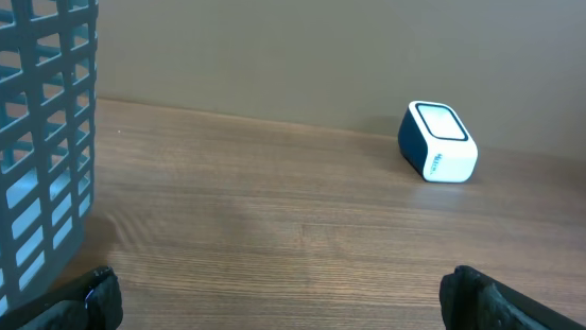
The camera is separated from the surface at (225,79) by 0.59 m.
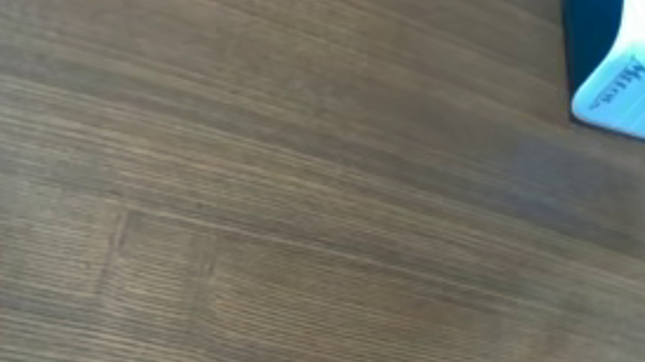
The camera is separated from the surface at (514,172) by 0.39 m.
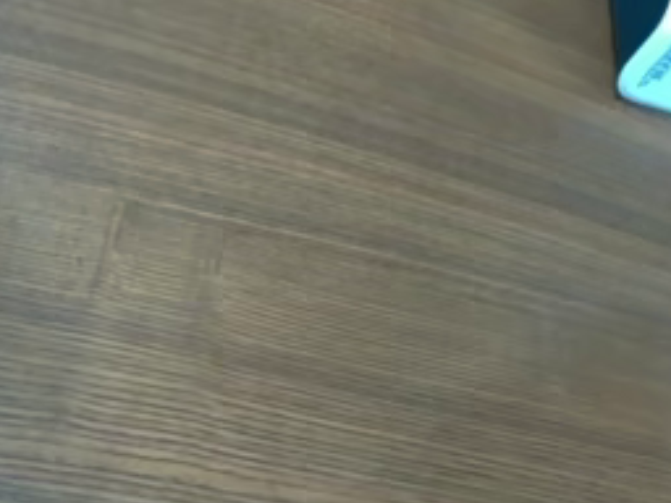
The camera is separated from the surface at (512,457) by 0.32 m.
